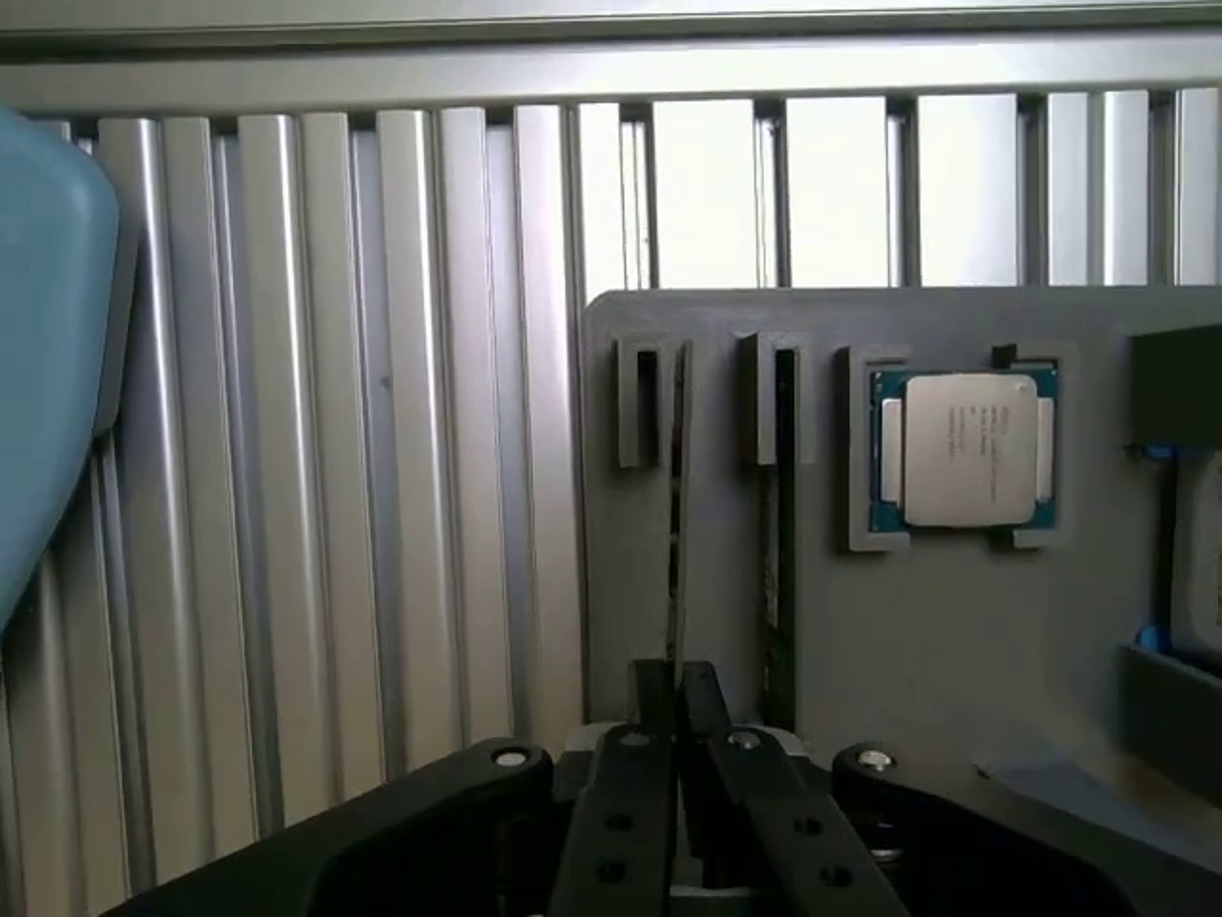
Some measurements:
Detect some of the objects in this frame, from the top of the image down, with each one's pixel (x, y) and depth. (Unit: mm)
- blue plastic object: [58, 207], 181 mm
- black plastic bracket: [1064, 356], 205 mm
- black plastic bracket: [860, 363], 204 mm
- black plastic bracket: [778, 367], 198 mm
- black plastic bracket: [642, 369], 210 mm
- silver CPU processor: [961, 449], 202 mm
- blue plastic object: [1156, 639], 220 mm

